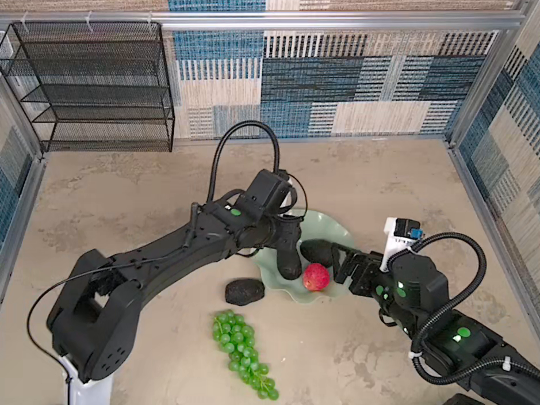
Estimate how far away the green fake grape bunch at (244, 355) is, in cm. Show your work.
Actual size: about 18.1 cm
Edge pixels: (221, 311), (268, 399)
Size in the image = sqrt((268 - 221)^2 + (399 - 311)^2) = 100 px
Focal length: about 440 px
Distance = focal length * actual size / size in the image = 440 * 18.1 / 100 = 79.6 cm
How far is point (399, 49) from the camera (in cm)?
106.3
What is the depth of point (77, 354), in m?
0.491
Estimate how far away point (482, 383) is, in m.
0.543
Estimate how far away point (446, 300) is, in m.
0.593
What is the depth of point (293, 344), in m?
0.874
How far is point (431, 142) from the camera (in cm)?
125.4
